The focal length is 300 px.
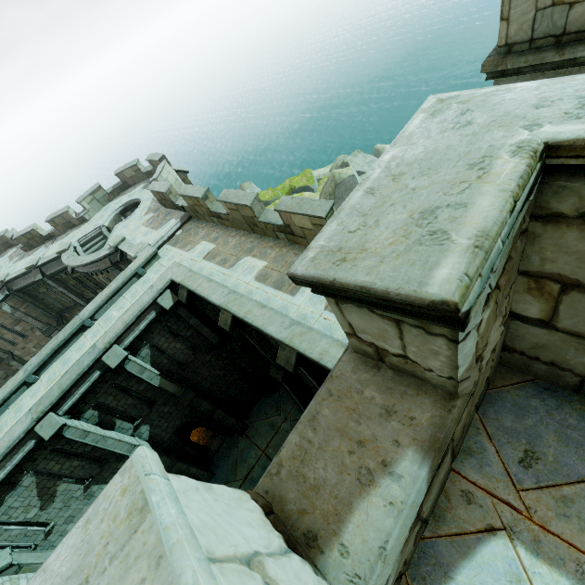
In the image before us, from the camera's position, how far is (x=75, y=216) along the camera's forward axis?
2360cm

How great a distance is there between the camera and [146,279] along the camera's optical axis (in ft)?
49.4

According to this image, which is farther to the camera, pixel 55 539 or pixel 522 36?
pixel 55 539

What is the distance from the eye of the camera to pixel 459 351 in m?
1.02

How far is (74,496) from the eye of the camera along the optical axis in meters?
13.2

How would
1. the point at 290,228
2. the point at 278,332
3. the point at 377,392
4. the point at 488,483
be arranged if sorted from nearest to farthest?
the point at 377,392 < the point at 488,483 < the point at 278,332 < the point at 290,228

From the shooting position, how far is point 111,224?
22543 mm

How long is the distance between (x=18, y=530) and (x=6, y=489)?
2.28 meters

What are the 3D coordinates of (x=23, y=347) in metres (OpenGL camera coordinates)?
(-23.11, -4.68, -25.46)

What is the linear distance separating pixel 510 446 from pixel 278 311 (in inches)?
302

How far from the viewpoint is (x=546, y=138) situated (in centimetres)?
95

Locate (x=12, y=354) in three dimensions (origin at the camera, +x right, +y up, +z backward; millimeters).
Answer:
(-24097, -5324, -25488)

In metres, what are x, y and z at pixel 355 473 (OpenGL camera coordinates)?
(0.28, -0.81, -1.33)

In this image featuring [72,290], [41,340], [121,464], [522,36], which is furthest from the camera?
[41,340]

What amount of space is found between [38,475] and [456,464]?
1631cm

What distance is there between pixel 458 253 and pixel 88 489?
18525mm

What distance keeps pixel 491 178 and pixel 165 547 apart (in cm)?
136

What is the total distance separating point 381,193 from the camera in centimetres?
123

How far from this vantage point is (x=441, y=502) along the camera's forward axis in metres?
1.76

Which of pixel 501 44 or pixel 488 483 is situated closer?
pixel 488 483

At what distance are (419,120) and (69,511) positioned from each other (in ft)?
62.5

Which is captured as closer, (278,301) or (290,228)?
(278,301)

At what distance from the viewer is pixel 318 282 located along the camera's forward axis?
1112mm
